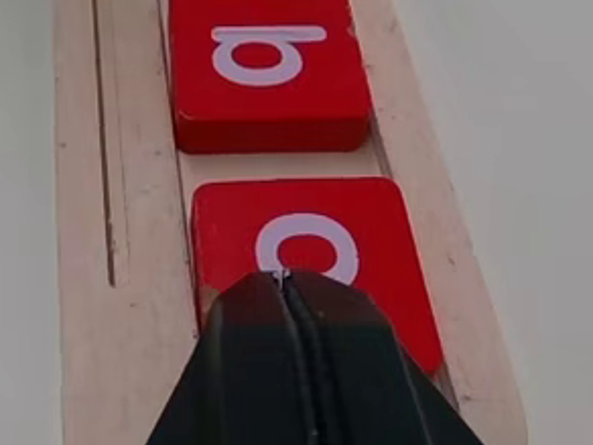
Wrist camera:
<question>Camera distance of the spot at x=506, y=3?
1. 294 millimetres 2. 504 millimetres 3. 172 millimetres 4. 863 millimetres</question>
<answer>3.</answer>
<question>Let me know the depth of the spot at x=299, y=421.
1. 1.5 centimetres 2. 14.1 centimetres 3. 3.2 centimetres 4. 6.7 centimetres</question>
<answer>4.</answer>
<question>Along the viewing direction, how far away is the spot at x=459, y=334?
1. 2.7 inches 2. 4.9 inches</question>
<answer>2.</answer>
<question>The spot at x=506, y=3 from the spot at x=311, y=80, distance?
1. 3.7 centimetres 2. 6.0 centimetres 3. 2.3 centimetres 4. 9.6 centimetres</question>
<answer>2.</answer>
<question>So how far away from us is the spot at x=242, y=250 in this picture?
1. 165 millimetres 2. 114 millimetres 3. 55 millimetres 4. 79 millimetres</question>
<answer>2.</answer>
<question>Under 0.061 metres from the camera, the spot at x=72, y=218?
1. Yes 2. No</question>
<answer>2.</answer>
